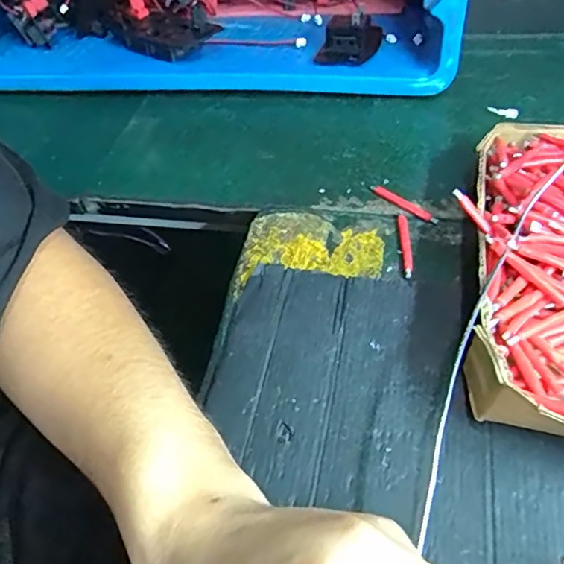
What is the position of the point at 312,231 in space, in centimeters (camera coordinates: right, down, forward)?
(2.1, -3.5, 38.1)

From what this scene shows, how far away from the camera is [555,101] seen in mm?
466

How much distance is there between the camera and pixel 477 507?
0.820ft

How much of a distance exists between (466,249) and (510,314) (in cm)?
8.2

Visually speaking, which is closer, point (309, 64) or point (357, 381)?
point (357, 381)

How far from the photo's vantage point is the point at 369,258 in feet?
1.185

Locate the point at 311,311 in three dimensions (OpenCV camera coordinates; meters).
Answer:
(0.018, 0.018, 0.331)

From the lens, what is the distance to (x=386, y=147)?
443mm

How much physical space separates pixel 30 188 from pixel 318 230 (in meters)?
0.185

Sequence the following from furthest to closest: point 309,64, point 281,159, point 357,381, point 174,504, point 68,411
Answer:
point 309,64
point 281,159
point 357,381
point 68,411
point 174,504

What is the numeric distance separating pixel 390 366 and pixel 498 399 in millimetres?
66

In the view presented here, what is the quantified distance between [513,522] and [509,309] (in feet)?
0.334

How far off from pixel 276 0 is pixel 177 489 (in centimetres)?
56.6

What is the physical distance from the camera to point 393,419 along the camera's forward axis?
0.282m

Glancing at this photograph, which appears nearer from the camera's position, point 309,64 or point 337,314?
point 337,314

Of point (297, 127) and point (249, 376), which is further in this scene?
point (297, 127)

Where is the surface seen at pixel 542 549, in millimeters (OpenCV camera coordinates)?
(111, 114, 235)

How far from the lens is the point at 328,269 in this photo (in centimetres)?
35.7

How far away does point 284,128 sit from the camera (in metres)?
0.478

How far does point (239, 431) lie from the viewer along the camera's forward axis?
28.7cm

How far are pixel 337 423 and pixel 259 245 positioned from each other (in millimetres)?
142

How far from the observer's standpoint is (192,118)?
19.80 inches

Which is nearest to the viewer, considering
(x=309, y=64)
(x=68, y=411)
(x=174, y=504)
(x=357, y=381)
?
(x=174, y=504)
